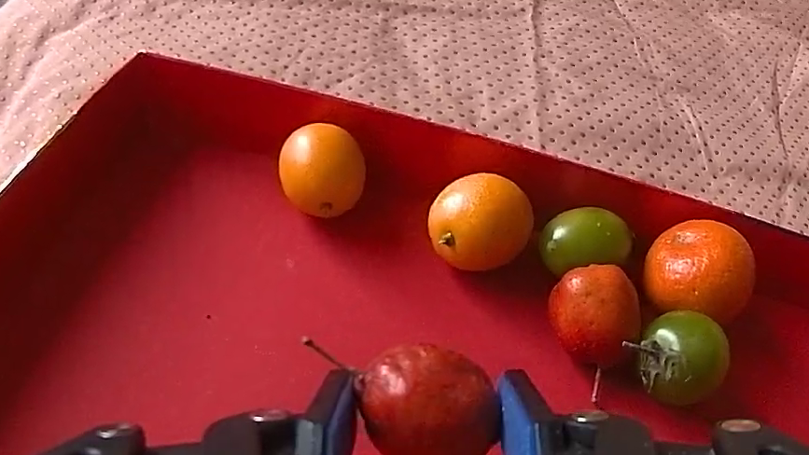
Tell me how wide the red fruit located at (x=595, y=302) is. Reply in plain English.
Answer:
Probably around 28 mm.
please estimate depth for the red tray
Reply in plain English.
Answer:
About 215 mm.
